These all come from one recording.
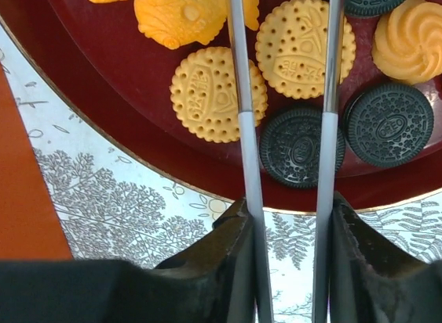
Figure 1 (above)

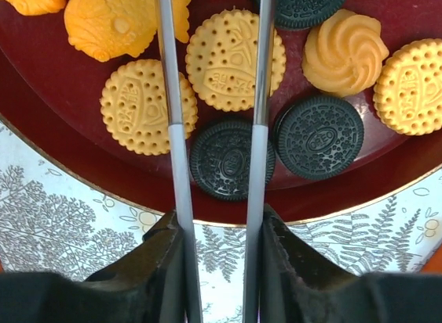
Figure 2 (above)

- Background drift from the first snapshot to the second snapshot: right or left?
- left
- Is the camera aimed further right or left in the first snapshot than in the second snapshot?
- left
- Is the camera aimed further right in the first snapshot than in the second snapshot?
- no
